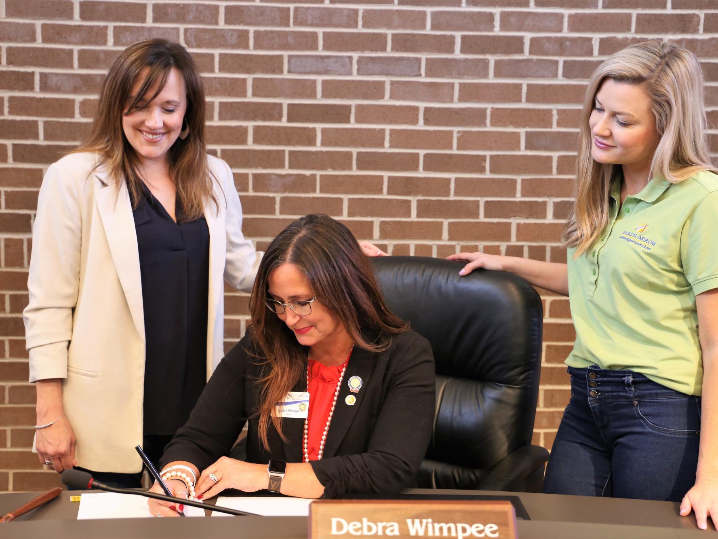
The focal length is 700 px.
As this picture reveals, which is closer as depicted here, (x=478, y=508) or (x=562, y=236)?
(x=478, y=508)

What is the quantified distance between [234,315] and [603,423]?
1560 millimetres

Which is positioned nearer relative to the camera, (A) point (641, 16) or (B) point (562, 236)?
(B) point (562, 236)

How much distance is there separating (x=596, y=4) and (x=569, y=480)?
1805mm

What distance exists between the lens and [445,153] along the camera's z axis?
266cm

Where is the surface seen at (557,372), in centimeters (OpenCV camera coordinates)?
(79, 41, 277)

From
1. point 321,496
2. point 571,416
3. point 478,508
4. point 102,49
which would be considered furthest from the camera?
point 102,49

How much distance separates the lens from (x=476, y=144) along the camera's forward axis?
266 centimetres

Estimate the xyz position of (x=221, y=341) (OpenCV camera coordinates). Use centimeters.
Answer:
(-40, 21, 201)

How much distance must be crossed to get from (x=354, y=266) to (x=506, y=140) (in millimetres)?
1351

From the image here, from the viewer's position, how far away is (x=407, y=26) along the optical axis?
2581 millimetres

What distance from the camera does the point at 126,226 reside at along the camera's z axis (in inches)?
71.0

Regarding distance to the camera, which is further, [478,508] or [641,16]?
[641,16]

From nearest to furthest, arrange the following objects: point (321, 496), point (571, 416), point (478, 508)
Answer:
point (478, 508) < point (321, 496) < point (571, 416)

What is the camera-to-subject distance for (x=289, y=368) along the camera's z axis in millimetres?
1579

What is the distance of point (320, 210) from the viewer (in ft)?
8.81

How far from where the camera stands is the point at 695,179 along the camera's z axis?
1.43 metres

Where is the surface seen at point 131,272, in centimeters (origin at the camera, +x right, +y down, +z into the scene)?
(-58, 1, 180)

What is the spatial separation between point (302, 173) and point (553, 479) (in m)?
1.49

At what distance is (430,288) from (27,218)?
1.63 meters

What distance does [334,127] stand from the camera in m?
2.63

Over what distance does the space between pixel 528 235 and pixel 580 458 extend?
4.09 ft

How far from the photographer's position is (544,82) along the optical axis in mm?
2629
